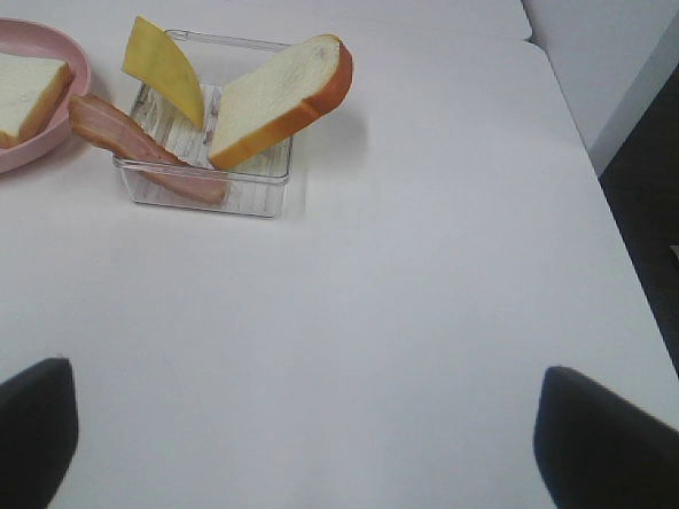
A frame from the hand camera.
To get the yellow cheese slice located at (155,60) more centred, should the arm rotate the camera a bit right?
no

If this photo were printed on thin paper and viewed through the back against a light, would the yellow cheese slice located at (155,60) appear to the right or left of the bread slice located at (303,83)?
right

